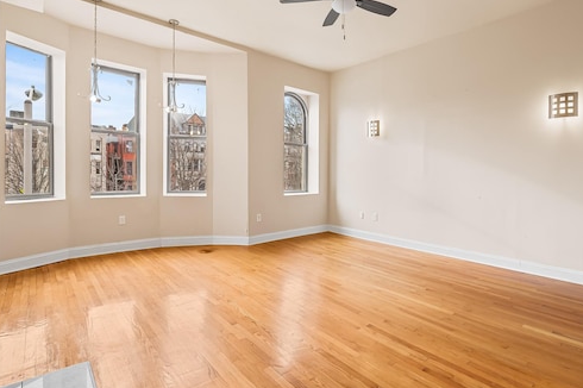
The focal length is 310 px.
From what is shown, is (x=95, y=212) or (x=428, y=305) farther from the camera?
(x=95, y=212)

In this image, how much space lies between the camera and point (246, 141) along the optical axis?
5.00 metres

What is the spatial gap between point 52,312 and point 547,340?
392cm

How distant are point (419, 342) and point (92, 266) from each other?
3.78 metres

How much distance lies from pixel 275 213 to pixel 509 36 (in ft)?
13.7

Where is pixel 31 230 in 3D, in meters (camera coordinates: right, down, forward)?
(-3.12, 0.43, 3.80)

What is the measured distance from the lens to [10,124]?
3.66m

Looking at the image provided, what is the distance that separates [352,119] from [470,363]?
14.7ft

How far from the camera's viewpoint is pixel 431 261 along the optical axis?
171 inches

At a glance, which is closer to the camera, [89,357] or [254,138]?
[89,357]

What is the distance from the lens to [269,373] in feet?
6.39

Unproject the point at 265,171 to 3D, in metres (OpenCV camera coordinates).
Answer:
(-0.43, -0.38, 5.27)

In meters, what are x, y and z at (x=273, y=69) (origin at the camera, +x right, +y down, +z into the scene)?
(-0.32, -2.15, 5.27)

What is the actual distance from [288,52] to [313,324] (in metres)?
4.22

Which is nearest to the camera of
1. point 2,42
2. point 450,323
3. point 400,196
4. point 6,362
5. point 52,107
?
point 6,362

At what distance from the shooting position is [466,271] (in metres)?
3.89

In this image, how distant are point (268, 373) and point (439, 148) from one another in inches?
156

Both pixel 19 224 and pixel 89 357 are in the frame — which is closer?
pixel 89 357

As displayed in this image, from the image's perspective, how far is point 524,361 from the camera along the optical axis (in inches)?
82.5

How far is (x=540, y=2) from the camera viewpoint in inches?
137

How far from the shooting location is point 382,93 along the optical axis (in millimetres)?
5270

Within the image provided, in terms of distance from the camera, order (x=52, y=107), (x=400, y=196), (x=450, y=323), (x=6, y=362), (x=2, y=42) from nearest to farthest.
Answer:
(x=6, y=362)
(x=450, y=323)
(x=2, y=42)
(x=52, y=107)
(x=400, y=196)

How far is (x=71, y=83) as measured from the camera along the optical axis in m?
4.05
